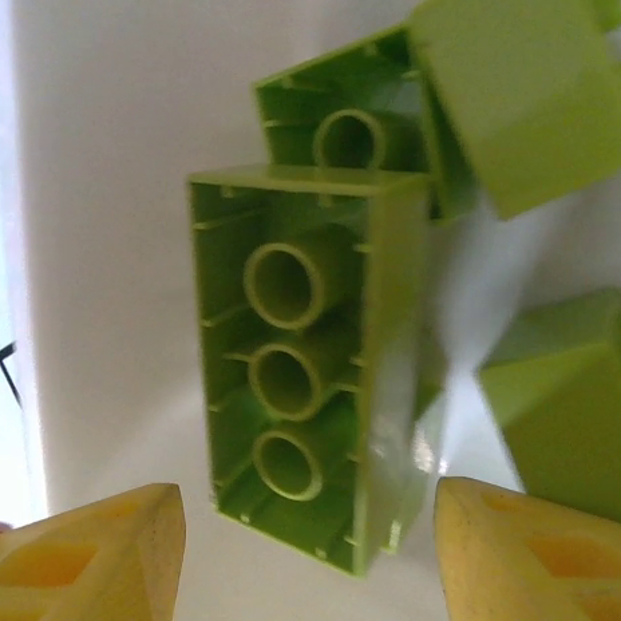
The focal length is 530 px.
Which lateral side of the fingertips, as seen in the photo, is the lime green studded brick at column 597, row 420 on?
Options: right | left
right
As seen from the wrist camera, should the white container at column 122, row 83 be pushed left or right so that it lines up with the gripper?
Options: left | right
right
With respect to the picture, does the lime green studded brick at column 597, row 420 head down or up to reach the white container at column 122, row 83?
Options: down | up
up
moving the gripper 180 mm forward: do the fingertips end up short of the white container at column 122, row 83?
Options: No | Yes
No
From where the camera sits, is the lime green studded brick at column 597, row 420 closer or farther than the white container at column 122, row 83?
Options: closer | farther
closer
